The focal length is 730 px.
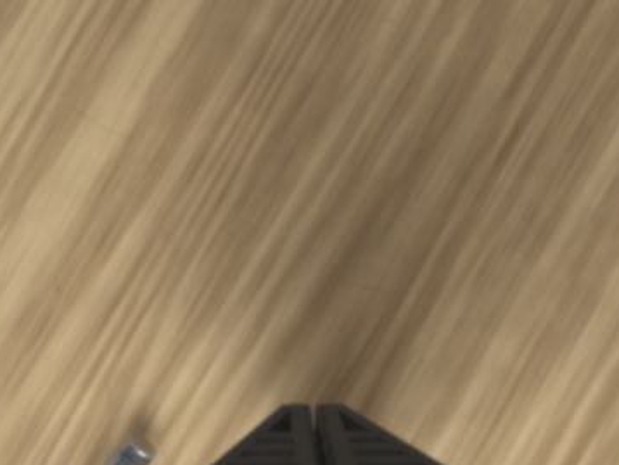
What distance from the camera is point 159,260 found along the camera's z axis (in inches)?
7.39

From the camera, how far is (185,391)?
0.594ft

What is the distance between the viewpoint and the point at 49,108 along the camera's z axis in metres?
0.203

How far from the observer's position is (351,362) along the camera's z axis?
17.2 centimetres

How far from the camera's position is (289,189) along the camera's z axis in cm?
18.2

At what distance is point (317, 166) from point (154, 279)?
51 mm

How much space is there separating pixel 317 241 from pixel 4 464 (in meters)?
0.101

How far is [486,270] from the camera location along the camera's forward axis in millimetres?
168

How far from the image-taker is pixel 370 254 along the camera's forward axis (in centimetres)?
17.5

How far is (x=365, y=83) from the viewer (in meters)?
0.181

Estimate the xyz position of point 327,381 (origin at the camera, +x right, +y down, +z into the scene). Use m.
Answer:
(0.004, 0.035, 0.173)

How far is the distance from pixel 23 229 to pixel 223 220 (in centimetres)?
5.9

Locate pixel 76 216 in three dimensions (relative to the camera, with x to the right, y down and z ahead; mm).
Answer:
(-63, -4, 195)

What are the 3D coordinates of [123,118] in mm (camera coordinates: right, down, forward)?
(-51, -31, 196)

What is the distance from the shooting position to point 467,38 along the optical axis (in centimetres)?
17.6
